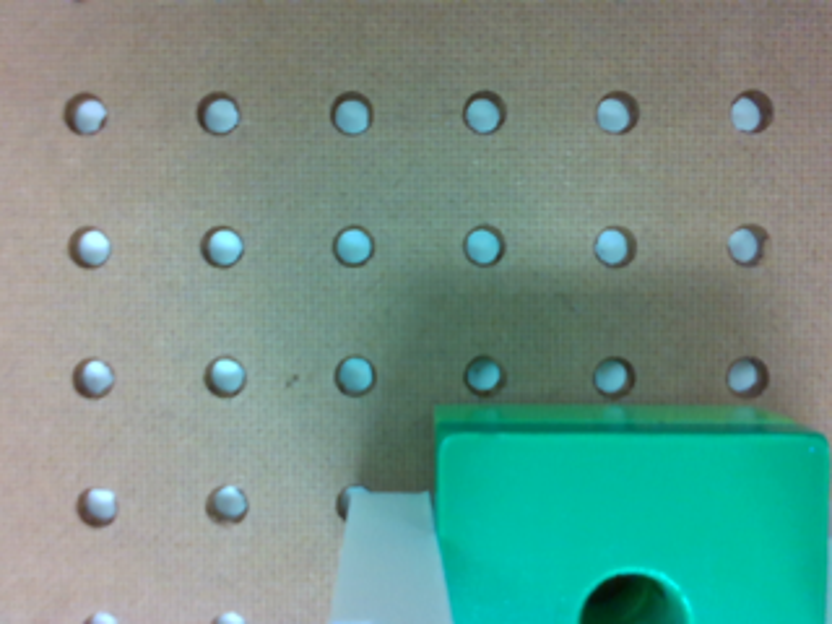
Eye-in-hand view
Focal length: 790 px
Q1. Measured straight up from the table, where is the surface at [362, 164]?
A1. 0.0 centimetres

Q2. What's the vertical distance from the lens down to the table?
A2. 15.4 centimetres

